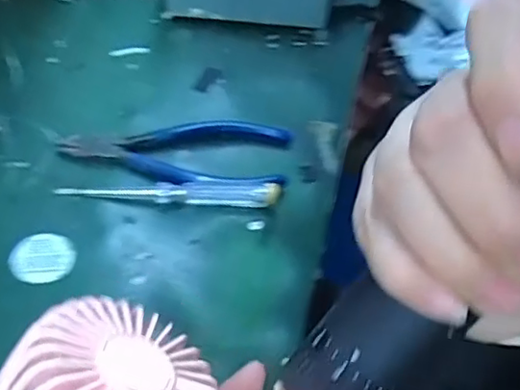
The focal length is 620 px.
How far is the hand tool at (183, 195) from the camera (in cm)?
39.4
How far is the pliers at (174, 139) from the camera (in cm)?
41.3
